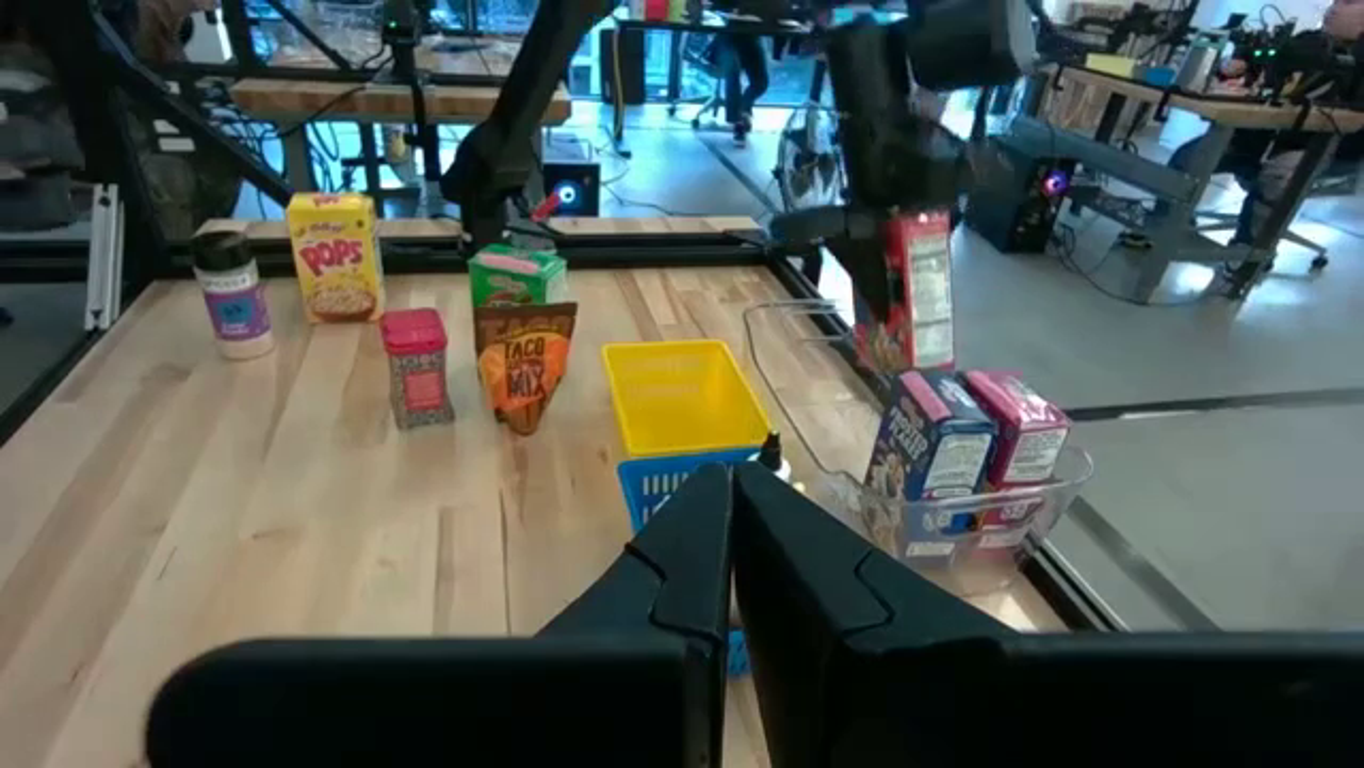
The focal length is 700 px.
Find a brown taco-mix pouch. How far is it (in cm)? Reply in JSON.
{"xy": [523, 333], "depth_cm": 54.5}
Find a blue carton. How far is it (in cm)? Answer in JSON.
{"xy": [934, 436], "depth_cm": 42.2}
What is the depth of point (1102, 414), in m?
2.214
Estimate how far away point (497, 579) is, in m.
0.455
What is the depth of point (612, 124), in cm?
394.3
